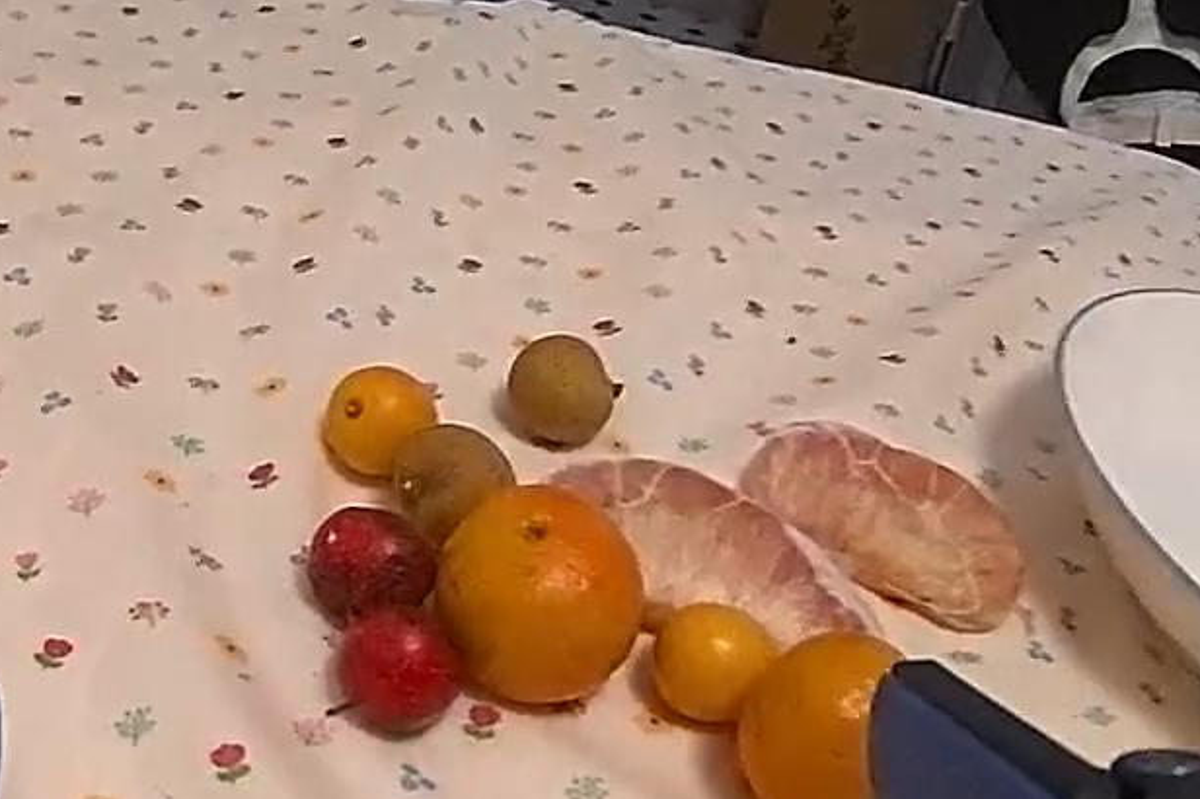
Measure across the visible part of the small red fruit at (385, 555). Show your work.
Real size ≈ 2.5 cm
Endpoints: (309, 574), (430, 544)
Size in the image = √((430 - 309)² + (574 - 544)²) = 125 px
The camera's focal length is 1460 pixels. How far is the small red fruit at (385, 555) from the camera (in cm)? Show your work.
Distance = focal length × real size / size in the image = 1460 × 2.5 / 125 = 29.2 cm
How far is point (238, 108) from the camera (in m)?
0.48
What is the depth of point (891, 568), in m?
0.33
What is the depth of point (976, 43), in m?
1.31
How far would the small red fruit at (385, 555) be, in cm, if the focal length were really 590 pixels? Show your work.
Distance = focal length × real size / size in the image = 590 × 2.5 / 125 = 11.8 cm
